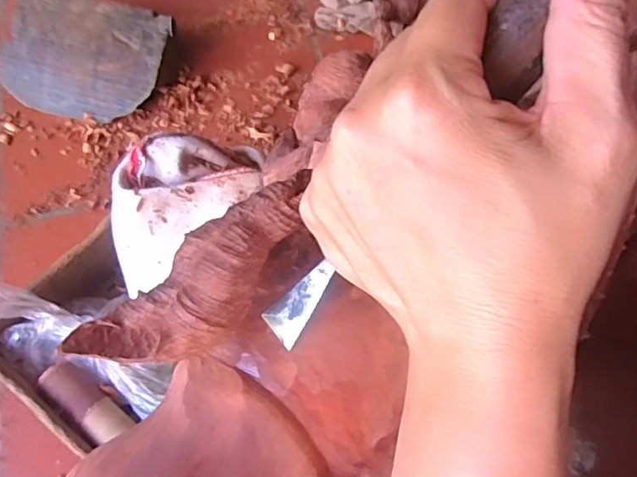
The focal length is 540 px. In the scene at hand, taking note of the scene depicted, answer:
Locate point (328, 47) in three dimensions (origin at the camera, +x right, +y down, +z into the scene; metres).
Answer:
(0.013, -0.250, 0.703)

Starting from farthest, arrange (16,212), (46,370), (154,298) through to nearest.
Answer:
(16,212)
(46,370)
(154,298)

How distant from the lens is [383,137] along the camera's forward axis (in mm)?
142

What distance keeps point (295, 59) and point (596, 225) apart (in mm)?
606

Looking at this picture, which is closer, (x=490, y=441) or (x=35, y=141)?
(x=490, y=441)

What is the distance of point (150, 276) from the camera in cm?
38.6

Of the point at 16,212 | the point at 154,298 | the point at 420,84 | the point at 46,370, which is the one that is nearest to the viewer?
the point at 420,84

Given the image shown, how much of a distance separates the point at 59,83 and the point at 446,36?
0.594 metres

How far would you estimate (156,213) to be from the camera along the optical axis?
385mm

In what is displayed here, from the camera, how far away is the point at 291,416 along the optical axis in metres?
0.199

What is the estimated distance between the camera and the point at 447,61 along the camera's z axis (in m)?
0.140

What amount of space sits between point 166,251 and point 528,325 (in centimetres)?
29.2

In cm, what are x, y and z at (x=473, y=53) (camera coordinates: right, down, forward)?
(4.1, -4.9, 14.5)

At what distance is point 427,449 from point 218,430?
7.9 cm

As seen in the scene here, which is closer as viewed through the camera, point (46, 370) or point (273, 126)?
point (46, 370)

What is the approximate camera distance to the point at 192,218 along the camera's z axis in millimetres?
389

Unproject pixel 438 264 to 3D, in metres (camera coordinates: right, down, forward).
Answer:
(0.032, 0.007, 0.148)

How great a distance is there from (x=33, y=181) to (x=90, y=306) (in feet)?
0.762

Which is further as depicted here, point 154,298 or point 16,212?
point 16,212

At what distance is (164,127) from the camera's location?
2.048 feet

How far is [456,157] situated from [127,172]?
1.059 ft

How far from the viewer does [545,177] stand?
13.7 cm

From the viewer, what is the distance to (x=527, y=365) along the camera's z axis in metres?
0.144
